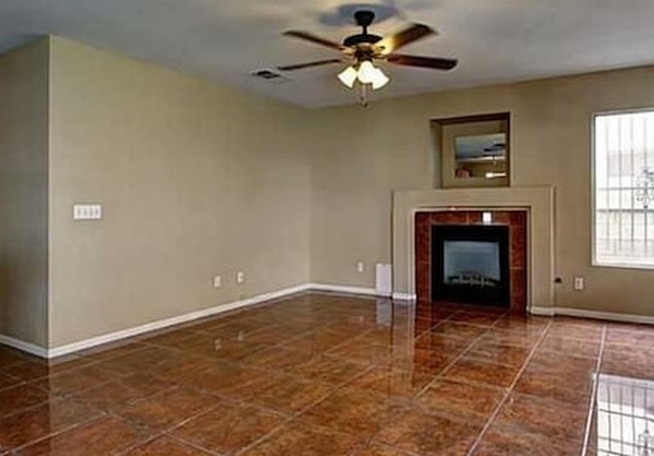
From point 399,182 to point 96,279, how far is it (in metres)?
3.60

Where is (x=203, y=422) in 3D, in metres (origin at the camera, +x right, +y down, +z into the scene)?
(-0.68, 1.09, 2.86)

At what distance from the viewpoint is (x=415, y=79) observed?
5.30 meters

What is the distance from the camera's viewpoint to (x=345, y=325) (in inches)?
194

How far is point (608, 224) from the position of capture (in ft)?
16.2

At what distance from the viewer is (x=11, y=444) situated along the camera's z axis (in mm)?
2681

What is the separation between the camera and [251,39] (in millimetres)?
4117

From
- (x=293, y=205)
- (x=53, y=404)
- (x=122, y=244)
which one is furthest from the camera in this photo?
(x=293, y=205)

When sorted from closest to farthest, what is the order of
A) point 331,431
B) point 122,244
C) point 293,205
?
1. point 331,431
2. point 122,244
3. point 293,205

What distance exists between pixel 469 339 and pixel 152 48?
3834 millimetres

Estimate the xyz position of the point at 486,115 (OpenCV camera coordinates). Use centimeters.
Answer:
(191, -135, 561)

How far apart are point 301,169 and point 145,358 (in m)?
3.58

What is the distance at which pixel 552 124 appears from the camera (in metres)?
5.14

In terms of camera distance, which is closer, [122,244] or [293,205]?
[122,244]

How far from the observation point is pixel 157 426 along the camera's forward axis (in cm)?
283

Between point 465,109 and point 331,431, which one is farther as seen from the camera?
point 465,109

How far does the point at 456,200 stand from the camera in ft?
18.9

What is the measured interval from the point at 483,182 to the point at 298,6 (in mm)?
3415

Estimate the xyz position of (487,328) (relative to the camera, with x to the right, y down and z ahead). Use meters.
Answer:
(1.59, 0.99, 4.66)

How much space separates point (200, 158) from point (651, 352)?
4.71 metres

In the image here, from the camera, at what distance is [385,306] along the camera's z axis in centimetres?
584

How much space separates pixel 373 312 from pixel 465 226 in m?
1.53

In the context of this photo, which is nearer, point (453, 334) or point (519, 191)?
point (453, 334)
